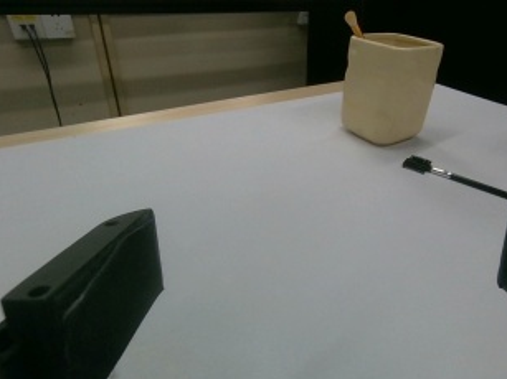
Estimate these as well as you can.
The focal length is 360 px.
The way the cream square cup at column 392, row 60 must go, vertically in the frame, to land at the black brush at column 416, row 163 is down.
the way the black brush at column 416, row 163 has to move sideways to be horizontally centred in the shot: left.
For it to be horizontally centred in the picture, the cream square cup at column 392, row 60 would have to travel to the left.
